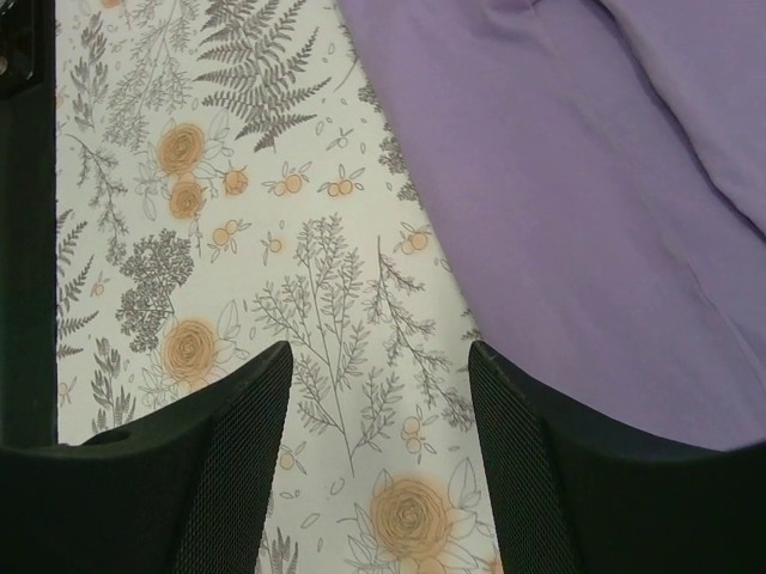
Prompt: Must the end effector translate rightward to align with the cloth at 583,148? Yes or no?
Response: yes

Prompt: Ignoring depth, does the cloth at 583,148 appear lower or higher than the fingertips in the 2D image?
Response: higher

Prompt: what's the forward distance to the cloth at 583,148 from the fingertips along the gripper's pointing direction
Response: approximately 14.9 cm

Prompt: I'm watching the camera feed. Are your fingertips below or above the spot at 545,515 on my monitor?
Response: above

